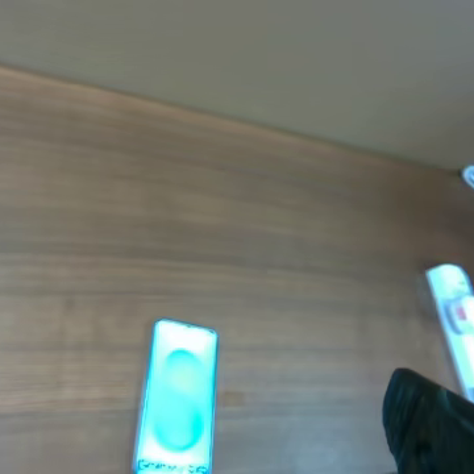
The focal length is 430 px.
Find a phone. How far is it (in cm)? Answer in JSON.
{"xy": [175, 429], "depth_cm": 39.5}
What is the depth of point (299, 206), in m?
0.597
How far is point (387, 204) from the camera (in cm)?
67.7
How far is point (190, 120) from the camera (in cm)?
59.1
